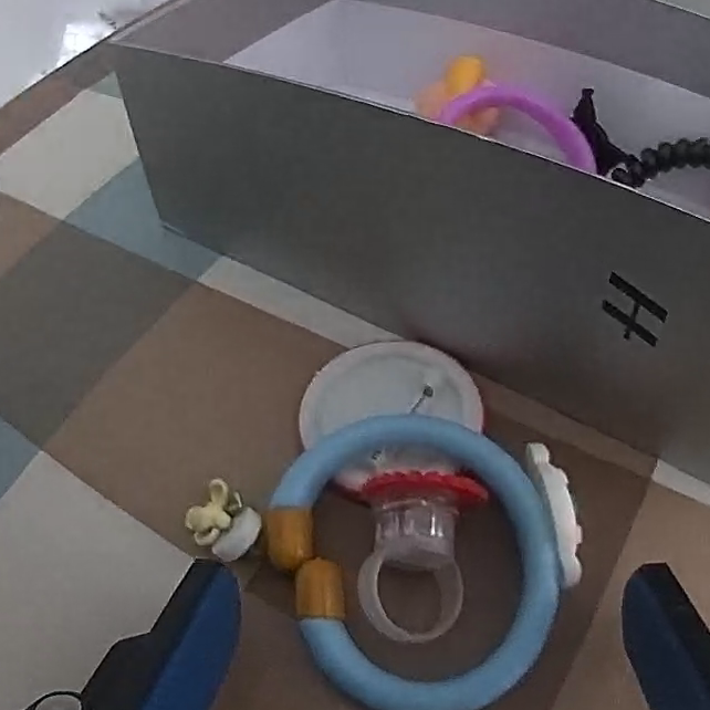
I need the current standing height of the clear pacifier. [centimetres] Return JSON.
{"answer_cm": 1.8}
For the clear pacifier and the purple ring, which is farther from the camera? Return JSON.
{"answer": "purple ring"}
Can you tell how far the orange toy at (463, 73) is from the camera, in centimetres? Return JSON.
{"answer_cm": 19.4}
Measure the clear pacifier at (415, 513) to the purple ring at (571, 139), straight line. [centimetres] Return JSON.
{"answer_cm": 12.7}
